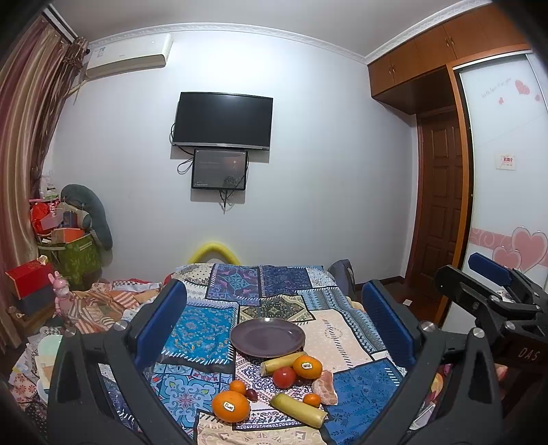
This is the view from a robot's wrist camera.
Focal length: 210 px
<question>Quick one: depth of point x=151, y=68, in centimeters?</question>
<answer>120.1 centimeters.</answer>
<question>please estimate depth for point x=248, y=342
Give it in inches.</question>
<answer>18.4 inches.</answer>
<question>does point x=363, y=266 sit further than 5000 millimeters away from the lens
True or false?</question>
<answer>False.</answer>
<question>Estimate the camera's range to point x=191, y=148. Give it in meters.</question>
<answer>1.419 meters.</answer>
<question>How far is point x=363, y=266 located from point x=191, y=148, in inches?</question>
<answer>75.0 inches.</answer>
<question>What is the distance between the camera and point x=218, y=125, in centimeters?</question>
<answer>138.1 centimeters.</answer>
